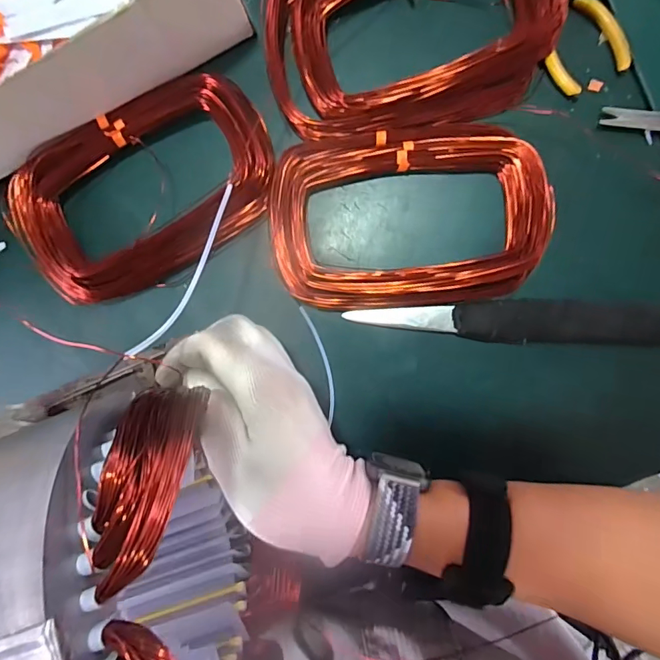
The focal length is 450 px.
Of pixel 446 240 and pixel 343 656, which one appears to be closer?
pixel 343 656

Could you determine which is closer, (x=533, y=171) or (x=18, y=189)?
(x=533, y=171)

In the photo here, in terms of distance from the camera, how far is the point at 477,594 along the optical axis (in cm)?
23.6

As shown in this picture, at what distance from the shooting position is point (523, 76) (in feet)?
0.950

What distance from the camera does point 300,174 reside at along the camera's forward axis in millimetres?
295

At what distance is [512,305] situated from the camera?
293 millimetres

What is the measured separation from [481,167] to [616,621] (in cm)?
26.4

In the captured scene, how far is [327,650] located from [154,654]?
0.205m

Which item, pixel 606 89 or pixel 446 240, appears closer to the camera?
pixel 606 89

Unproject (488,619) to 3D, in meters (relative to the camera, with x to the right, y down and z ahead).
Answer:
(0.125, 0.229, 0.356)

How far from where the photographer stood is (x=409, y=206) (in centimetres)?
51.5

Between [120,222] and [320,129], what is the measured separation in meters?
0.170

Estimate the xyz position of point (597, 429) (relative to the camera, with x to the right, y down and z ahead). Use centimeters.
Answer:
(17.9, 6.6, 30.2)

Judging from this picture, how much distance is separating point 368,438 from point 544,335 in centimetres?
13.6

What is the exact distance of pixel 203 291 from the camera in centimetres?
32.6

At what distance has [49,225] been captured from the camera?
0.319 meters

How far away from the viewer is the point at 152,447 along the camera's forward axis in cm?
16.3

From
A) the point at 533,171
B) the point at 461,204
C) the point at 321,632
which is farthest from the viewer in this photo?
the point at 461,204

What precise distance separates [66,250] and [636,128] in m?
0.393

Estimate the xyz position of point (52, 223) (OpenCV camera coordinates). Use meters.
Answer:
(-0.197, -0.076, 0.320)

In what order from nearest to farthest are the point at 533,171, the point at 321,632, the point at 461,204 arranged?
the point at 533,171
the point at 321,632
the point at 461,204

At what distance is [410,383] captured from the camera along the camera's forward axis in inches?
12.34

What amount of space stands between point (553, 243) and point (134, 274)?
11.30 inches
